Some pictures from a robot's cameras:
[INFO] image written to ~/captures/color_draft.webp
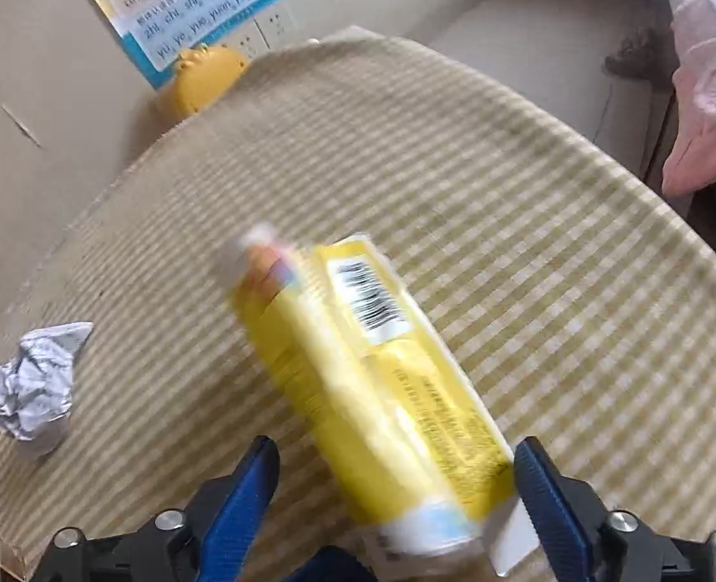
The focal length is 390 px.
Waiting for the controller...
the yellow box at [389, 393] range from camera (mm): 106
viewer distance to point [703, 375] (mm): 111
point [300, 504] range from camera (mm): 133
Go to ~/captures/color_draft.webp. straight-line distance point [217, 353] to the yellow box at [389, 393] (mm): 103
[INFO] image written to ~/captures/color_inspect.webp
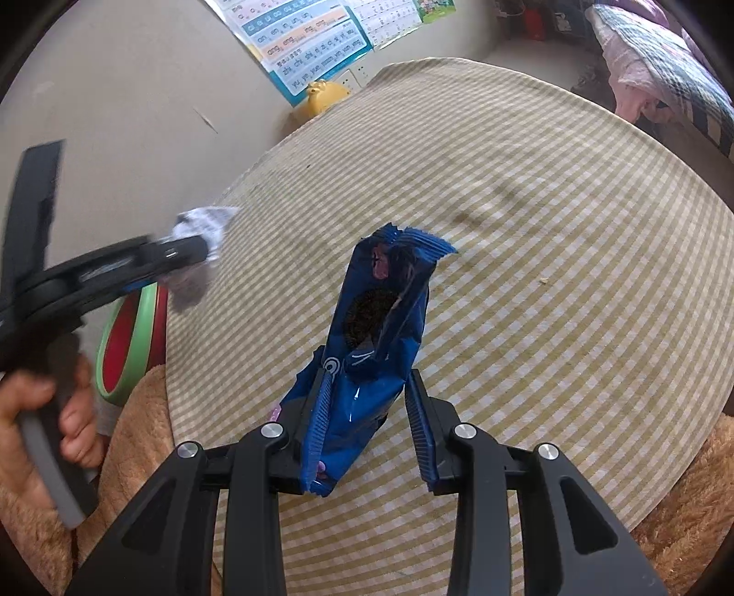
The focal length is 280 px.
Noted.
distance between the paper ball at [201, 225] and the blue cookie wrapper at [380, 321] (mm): 155
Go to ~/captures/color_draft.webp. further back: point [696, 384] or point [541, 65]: point [541, 65]
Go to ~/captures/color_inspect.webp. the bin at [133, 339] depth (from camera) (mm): 257
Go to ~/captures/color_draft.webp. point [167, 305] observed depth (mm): 201
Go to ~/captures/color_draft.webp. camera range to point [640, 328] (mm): 129
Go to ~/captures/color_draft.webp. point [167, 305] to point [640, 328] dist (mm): 234
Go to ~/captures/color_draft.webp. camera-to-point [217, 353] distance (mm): 176
